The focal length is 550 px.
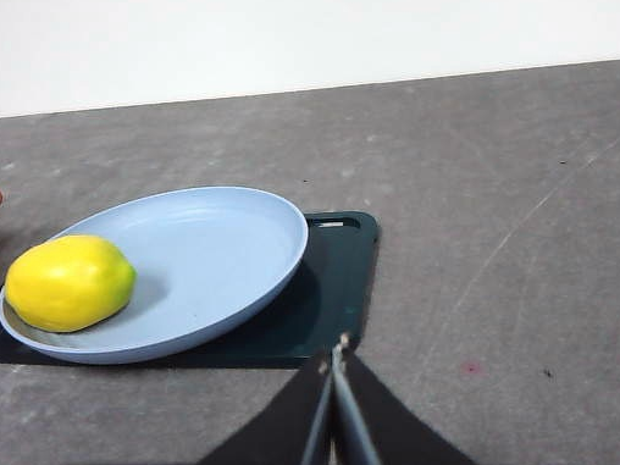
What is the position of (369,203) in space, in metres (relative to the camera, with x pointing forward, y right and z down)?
(0.458, 0.049, -0.024)

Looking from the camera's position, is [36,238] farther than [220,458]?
Yes

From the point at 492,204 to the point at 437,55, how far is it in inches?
14.28

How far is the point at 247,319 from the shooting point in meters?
0.32

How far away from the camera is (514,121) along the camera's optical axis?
0.56 meters

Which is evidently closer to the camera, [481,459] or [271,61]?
[481,459]

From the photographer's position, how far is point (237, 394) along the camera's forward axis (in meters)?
0.29

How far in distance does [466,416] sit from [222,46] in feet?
2.10

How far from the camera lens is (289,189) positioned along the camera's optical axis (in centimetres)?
50.3

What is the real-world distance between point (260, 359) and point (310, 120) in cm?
40.8

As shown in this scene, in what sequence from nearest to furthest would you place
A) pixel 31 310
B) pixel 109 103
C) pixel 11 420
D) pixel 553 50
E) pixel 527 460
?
pixel 527 460
pixel 11 420
pixel 31 310
pixel 553 50
pixel 109 103

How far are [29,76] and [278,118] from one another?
411 mm

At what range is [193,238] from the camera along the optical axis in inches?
16.78

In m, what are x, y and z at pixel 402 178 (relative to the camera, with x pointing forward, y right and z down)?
(0.487, 0.082, -0.048)

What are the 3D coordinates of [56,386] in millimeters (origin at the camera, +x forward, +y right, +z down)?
(321, -145, 89)

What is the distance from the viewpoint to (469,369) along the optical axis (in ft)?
0.92

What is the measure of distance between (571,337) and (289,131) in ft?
1.38

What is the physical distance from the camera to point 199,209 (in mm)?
451

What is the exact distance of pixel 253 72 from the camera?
775 mm

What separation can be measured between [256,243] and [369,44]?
1.409 feet

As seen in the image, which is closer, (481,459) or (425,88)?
(481,459)

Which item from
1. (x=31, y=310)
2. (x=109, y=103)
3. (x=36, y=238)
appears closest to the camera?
(x=31, y=310)

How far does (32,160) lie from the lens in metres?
0.68
